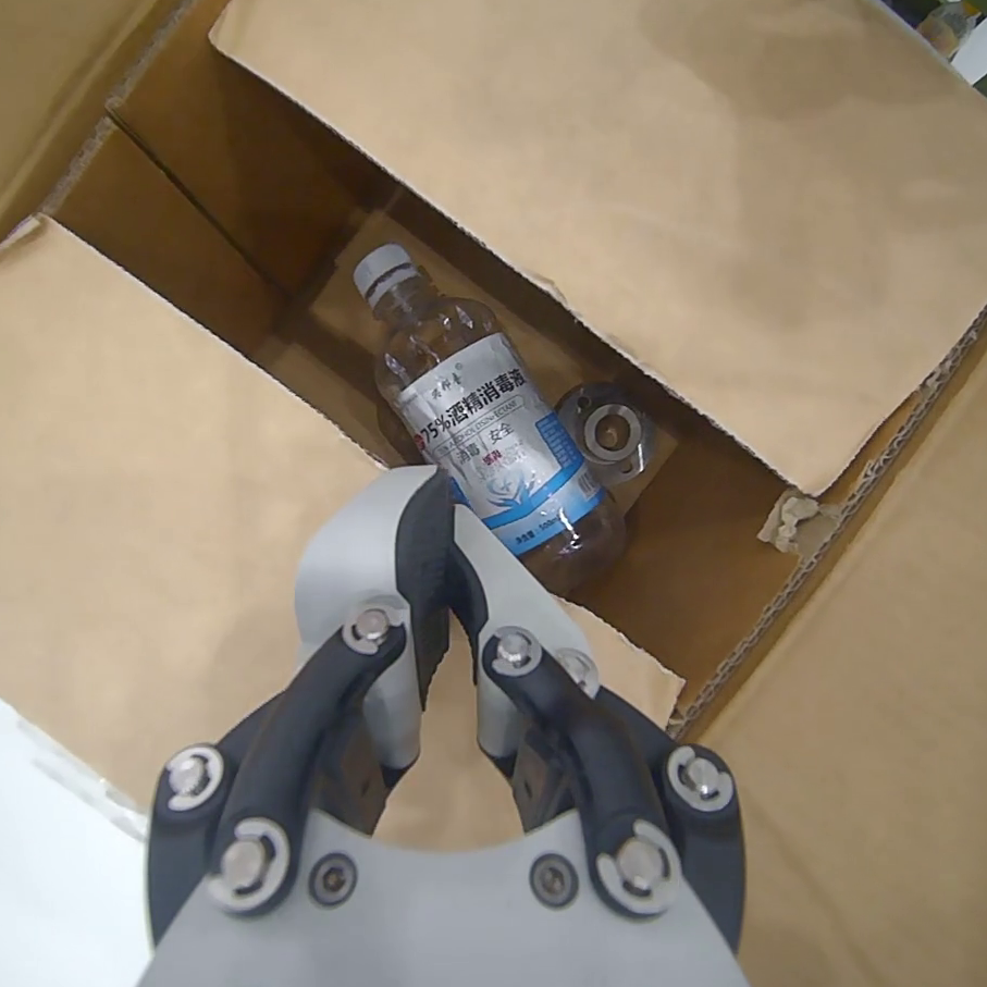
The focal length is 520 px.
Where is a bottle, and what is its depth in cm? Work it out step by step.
Pixel: (456, 382)
Endpoints: (372, 251), (583, 581)
Size in the image = √((583 - 372)² + (581 - 251)²) = 392 px
True size ≈ 18.2 cm
Distance = focal length × true size / size in the image = 520 × 18.2 / 392 = 24.1 cm
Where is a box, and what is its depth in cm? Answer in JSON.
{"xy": [713, 186], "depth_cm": 13.8}
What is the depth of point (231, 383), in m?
0.135
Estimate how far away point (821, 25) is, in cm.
12.9
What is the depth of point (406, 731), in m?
0.093
